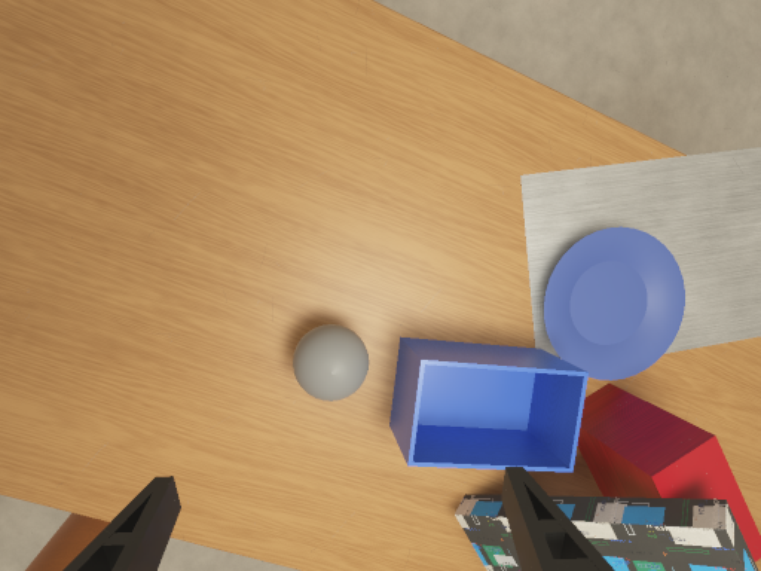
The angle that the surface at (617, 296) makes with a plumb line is 90 deg.
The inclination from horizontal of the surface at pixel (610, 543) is 47 deg.
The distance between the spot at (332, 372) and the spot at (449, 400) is 0.145 meters.
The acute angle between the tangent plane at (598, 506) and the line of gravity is 0 deg.
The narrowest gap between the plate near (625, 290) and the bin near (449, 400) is 0.007 meters.
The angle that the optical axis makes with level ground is 79 deg.
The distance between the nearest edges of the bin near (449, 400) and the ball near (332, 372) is 0.033 meters.
